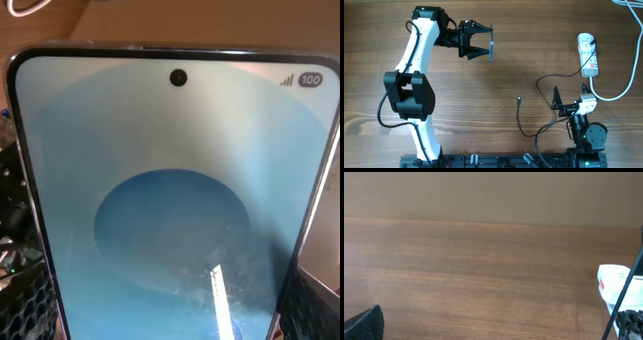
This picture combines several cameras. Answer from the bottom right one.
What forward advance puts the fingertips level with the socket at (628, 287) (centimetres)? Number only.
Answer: 18.8
